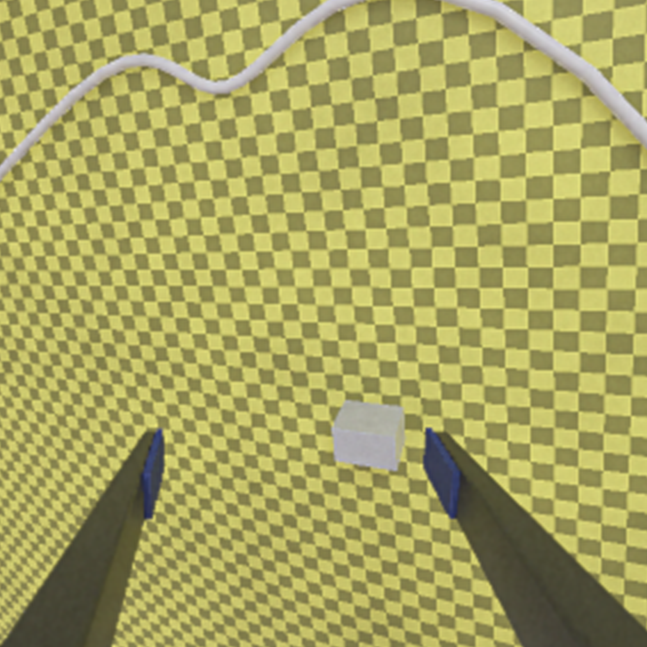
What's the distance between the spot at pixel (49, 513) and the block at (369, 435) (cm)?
27.2 centimeters
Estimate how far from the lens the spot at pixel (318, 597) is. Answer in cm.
34.0 centimeters
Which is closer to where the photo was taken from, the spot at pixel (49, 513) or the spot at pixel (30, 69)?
the spot at pixel (30, 69)
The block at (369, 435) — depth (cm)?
25.2 centimeters
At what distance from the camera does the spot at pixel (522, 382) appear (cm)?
24.8 centimeters
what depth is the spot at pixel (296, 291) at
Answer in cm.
26.0 centimeters
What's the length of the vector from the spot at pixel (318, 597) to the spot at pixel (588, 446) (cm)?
17.7 centimeters
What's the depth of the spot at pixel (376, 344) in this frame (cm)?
26.0 centimeters
